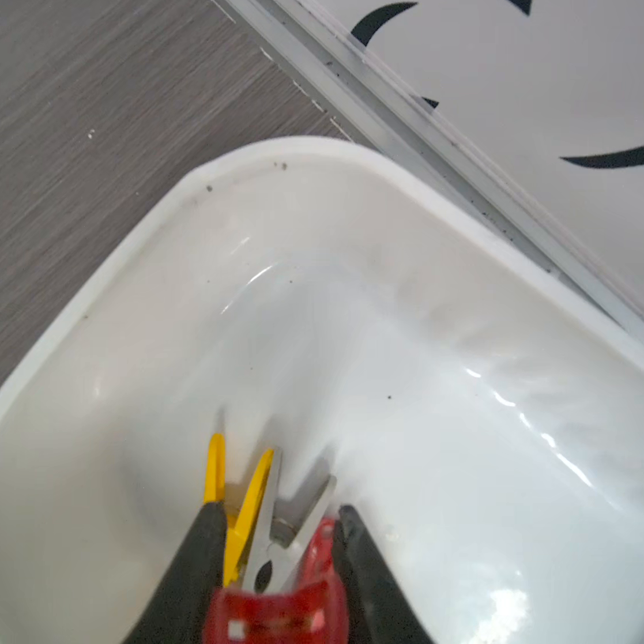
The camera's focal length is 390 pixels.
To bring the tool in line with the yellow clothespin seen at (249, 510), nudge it left.
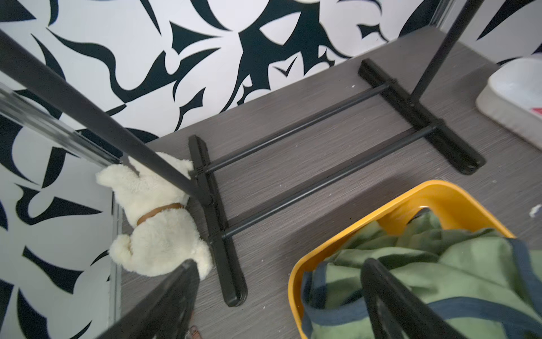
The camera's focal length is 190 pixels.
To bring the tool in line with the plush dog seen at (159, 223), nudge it left.
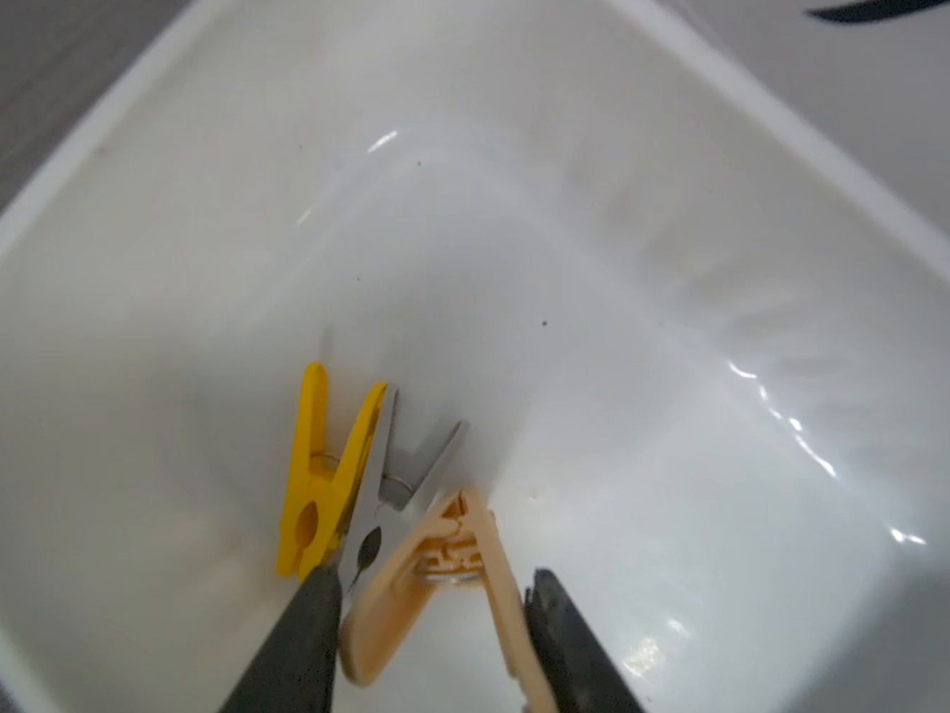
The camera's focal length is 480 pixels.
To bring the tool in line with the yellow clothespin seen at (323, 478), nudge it left.
